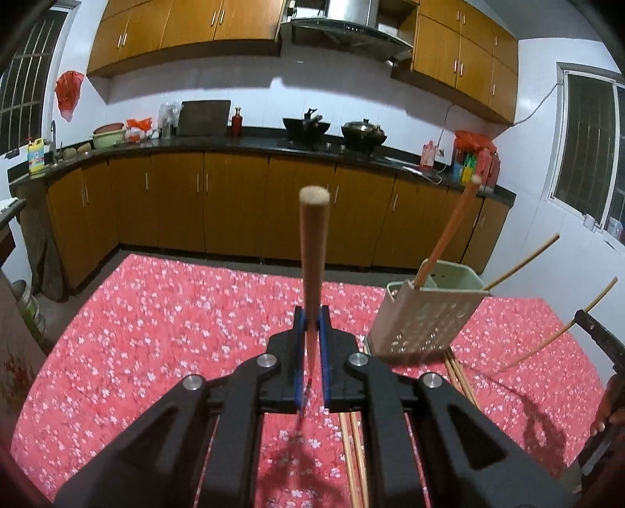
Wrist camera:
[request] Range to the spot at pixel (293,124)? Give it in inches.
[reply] 52.5
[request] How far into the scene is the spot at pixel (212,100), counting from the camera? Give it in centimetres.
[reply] 142.5
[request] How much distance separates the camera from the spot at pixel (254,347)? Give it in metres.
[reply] 0.297
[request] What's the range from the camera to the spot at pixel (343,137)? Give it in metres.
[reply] 1.693
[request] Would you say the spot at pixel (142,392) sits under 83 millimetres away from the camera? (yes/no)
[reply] no
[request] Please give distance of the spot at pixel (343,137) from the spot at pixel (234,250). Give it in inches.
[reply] 46.0
